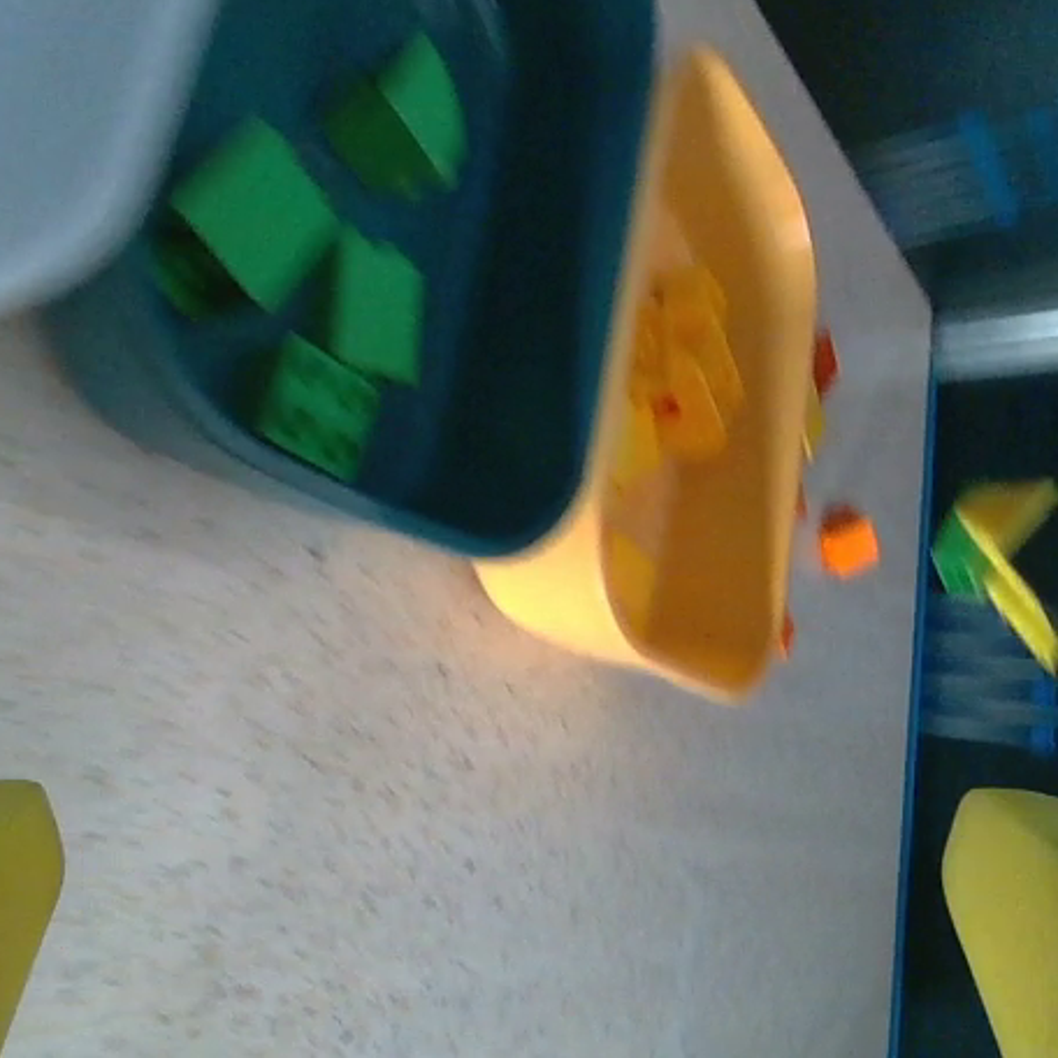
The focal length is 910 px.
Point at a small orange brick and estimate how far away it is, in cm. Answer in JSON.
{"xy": [850, 541], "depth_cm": 59.7}
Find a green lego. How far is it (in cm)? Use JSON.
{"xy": [319, 407], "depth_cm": 25.7}
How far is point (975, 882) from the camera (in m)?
0.088
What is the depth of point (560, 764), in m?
0.377
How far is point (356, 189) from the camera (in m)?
0.296
